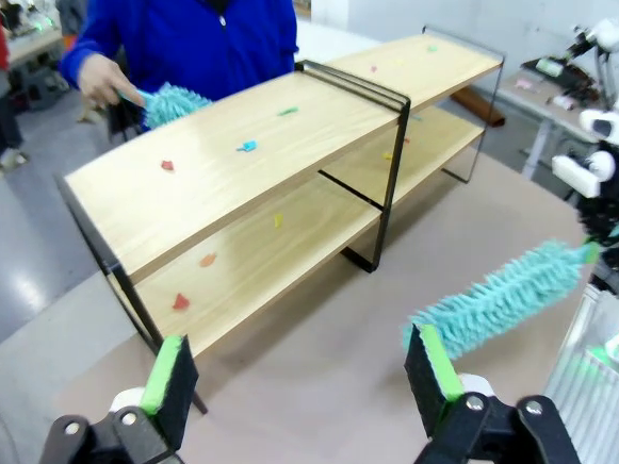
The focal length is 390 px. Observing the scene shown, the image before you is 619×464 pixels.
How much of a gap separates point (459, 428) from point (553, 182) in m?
2.930

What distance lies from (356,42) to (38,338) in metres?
2.138

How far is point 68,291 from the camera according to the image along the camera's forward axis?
170.3 centimetres

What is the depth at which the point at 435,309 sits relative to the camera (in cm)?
49.9

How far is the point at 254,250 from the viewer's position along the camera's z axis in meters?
0.565

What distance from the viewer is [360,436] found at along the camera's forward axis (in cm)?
52.2

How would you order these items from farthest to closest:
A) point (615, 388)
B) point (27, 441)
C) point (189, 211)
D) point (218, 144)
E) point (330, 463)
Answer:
point (27, 441)
point (615, 388)
point (330, 463)
point (218, 144)
point (189, 211)

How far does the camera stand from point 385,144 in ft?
2.525

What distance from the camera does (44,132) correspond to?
2.837m

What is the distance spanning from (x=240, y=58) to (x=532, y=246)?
2.555ft

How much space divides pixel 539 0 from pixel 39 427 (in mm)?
4326

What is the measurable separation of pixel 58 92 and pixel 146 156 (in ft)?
13.327

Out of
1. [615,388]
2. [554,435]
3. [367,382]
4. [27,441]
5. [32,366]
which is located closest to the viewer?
[554,435]

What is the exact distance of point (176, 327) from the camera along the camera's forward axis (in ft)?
1.539

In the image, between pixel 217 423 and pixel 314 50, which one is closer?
pixel 217 423

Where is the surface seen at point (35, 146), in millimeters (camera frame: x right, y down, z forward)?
(-2344, -759, 2682)

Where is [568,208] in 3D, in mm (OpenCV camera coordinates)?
(713, -71, 899)

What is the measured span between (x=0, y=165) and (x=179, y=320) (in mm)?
3123

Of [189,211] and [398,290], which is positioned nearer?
[189,211]

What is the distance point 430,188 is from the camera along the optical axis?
3.038 feet

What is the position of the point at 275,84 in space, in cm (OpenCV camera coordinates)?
(-5.0, -22.2, 55.2)

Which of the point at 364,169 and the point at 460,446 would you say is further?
the point at 364,169

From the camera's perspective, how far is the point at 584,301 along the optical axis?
0.850 metres
